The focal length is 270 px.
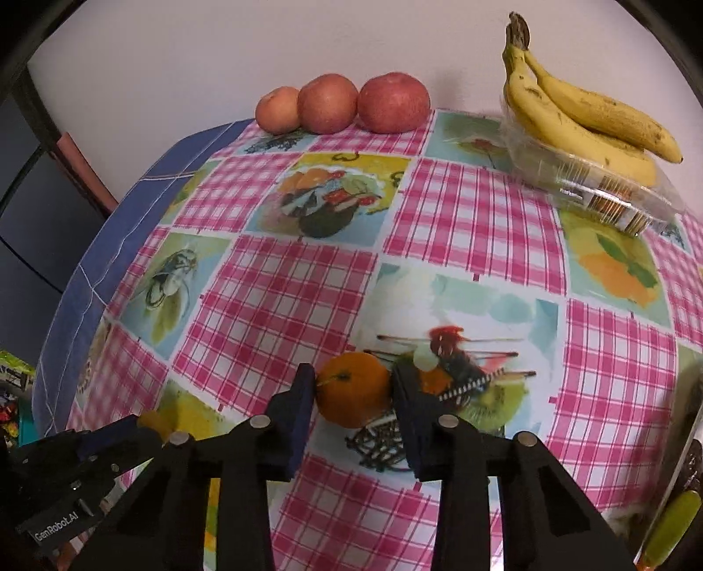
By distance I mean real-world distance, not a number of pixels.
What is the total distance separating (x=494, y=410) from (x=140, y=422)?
210 mm

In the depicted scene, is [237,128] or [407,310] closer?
[407,310]

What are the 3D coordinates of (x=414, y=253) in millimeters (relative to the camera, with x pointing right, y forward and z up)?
(40, 161, 30)

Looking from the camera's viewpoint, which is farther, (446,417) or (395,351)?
(395,351)

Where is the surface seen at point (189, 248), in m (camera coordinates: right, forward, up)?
(-0.153, 0.221, 0.051)

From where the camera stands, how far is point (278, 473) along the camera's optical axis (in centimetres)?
6.4

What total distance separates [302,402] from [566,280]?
0.16m

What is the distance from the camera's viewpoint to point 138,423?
0.399ft

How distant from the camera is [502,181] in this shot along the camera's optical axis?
7.17 inches

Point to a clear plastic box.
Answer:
[615,197]

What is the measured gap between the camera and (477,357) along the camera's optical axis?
0.13 metres

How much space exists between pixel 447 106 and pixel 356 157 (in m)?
0.16

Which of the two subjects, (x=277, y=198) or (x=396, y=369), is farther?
(x=277, y=198)

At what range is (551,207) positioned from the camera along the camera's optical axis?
0.523 ft

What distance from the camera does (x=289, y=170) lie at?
0.24 meters

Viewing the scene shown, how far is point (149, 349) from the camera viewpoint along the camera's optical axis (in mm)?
178

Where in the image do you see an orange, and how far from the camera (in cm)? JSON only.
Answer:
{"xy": [353, 395], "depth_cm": 11.0}

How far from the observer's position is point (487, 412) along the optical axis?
114 millimetres

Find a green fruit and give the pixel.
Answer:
(667,531)

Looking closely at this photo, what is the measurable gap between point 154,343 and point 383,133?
11.83 inches
